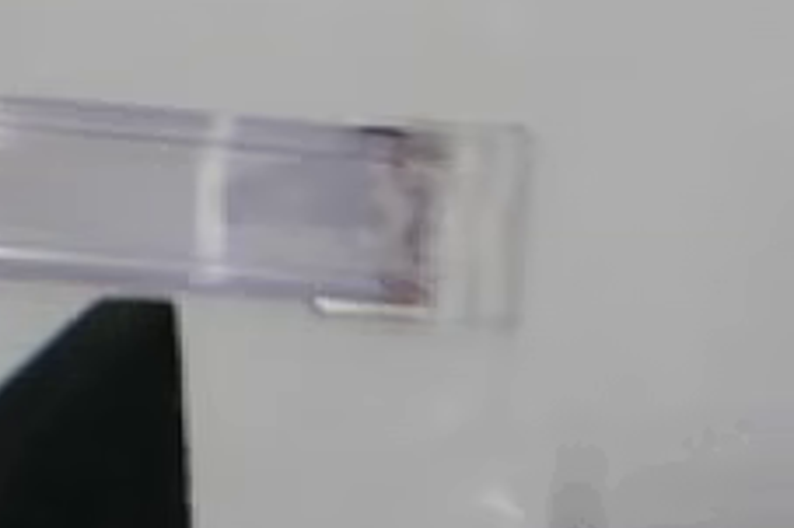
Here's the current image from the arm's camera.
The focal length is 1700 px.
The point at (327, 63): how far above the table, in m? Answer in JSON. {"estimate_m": 0.000}
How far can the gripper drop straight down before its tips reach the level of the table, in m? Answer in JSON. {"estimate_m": 0.186}
